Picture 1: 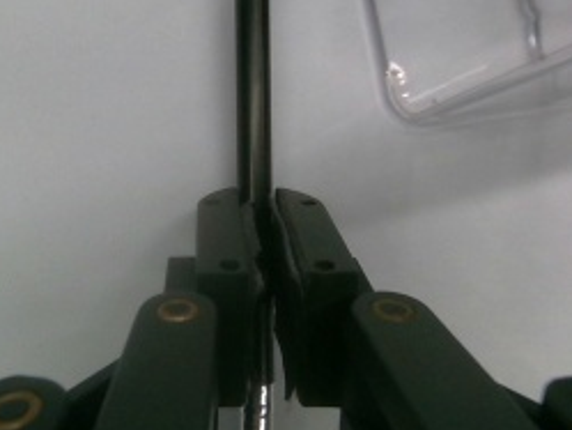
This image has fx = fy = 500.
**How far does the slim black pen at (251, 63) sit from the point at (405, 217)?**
Approx. 5.5 centimeters.

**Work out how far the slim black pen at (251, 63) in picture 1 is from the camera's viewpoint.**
Approx. 9.5 centimeters.

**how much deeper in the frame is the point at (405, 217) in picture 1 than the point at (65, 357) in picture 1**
Approx. 2.2 centimeters.

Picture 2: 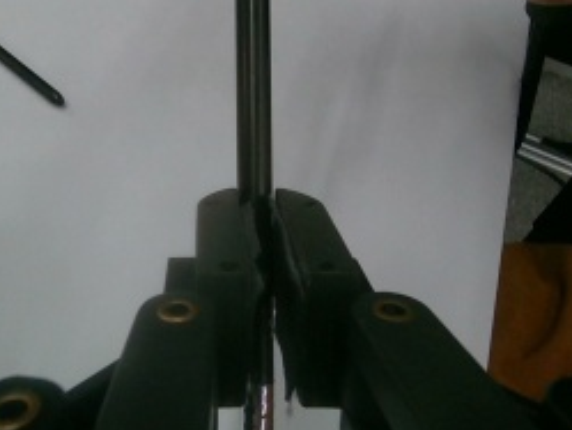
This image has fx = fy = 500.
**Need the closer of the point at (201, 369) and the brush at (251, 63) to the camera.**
The point at (201, 369).

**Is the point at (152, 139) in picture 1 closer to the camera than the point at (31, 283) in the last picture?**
Yes.

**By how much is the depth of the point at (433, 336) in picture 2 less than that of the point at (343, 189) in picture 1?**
5.4 centimeters.

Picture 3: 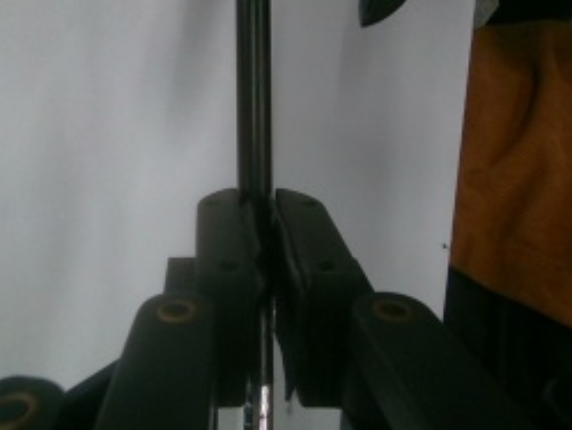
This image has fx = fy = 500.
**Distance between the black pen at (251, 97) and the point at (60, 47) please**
Approx. 11.5 centimeters.

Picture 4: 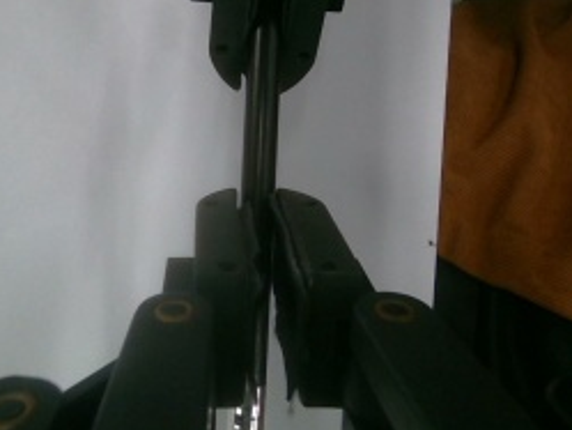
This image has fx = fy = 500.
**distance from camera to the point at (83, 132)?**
Approx. 15.2 centimeters.

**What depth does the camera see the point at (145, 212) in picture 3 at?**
Approx. 16.6 centimeters.

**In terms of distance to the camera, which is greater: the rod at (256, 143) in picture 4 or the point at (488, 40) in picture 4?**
The point at (488, 40) in picture 4.

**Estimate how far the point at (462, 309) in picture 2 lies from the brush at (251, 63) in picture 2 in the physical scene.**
Approx. 21.4 centimeters.

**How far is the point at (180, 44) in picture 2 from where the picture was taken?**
Approx. 30.8 centimeters.

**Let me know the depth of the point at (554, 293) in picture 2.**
Approx. 35.6 centimeters.

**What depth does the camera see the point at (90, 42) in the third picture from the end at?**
Approx. 28.8 centimeters.

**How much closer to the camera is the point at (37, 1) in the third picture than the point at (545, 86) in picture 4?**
9.9 centimeters.

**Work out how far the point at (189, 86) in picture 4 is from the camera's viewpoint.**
Approx. 16.7 centimeters.

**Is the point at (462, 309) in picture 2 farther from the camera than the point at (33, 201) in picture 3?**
Yes.

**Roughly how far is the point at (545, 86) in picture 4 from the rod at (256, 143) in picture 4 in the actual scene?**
Approx. 22.4 centimeters.

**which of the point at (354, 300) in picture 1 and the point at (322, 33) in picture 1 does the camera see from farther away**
The point at (322, 33) in picture 1.

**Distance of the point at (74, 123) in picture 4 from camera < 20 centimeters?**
Yes.

